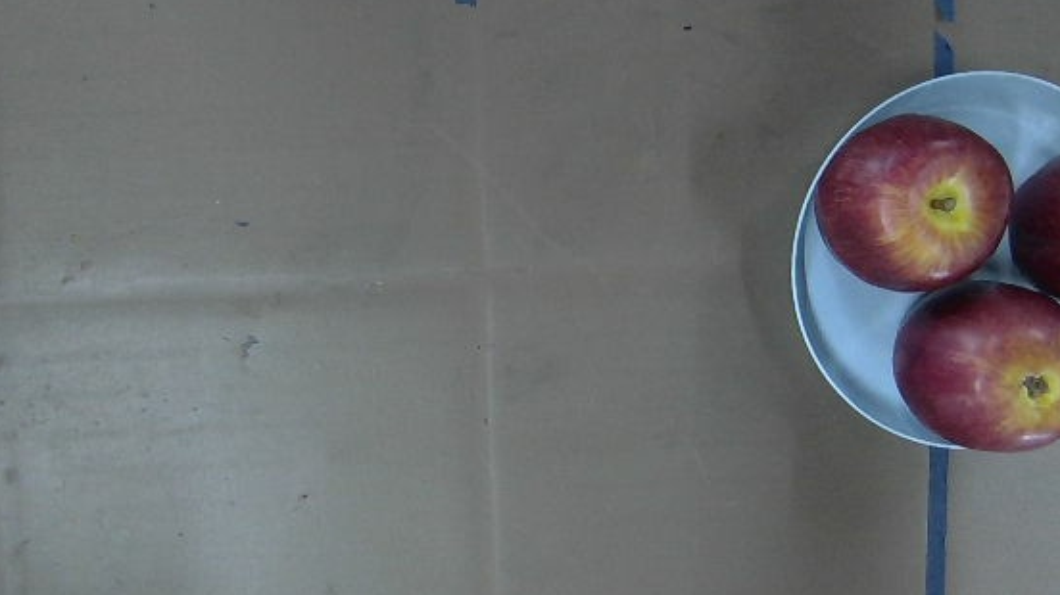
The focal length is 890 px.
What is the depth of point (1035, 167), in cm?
43.8
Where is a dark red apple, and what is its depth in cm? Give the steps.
Location: (1053, 202)
Edges: (1052, 160), (1052, 292)
Size in the image = 292 - 160 = 132 px
True size ~ 6.1 cm
Depth = focal length * true size / size in the image = 890 * 6.1 / 132 = 41.1 cm
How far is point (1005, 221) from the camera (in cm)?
38.5
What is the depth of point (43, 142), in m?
0.432
